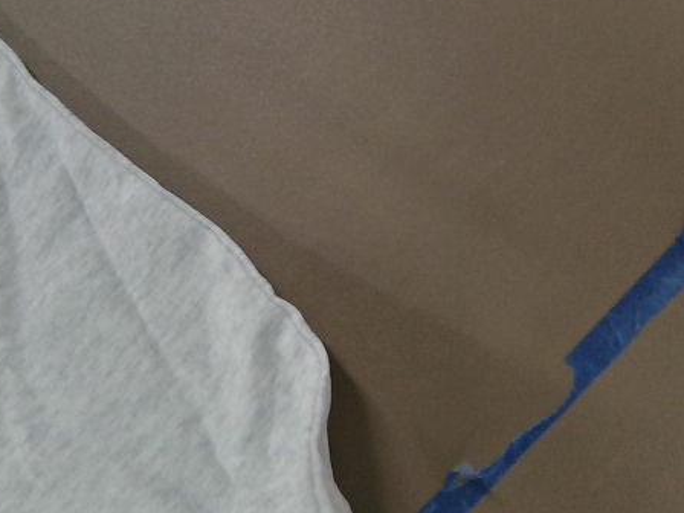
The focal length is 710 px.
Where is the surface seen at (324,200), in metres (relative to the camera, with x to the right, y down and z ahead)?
(-0.006, -0.018, 0.223)

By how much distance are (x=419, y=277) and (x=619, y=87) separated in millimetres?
80

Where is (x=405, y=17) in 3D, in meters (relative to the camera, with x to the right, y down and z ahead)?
(0.020, -0.075, 0.224)

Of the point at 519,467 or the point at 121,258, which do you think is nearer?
the point at 519,467

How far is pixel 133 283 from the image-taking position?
0.743 feet

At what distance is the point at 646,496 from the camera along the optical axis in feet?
0.665

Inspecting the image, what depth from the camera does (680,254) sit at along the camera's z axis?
20.7 cm

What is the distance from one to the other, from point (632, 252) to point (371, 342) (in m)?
0.080

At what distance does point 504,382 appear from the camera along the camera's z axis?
0.690 ft

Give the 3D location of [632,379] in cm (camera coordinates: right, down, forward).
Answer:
(8.2, 3.5, 20.6)

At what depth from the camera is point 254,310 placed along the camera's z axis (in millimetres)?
219

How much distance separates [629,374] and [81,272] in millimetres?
173

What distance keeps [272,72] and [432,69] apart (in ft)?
0.167

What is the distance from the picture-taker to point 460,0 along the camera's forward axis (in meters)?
0.222

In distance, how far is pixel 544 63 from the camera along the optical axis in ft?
0.711

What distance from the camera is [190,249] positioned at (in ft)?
0.732

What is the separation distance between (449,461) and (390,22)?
136mm

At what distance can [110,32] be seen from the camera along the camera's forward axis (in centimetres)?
23.7

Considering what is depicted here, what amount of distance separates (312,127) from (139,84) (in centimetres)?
6.1
